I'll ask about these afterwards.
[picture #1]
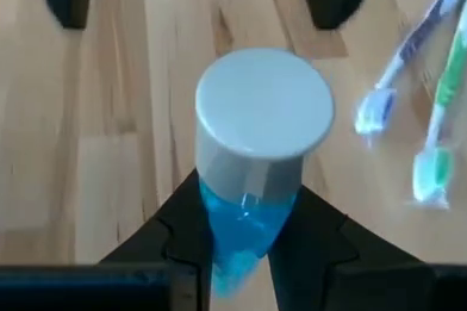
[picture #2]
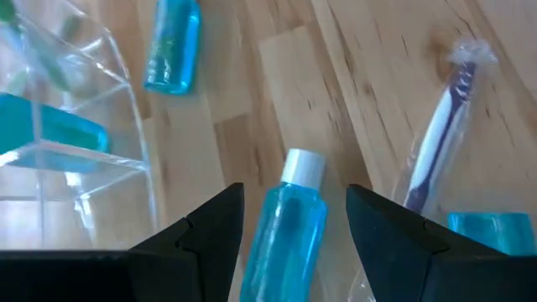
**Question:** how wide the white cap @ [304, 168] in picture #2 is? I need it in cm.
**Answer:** Roughly 2.3 centimeters.

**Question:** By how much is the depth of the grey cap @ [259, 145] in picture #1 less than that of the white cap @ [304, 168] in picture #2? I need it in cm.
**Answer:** 9.4 centimeters.

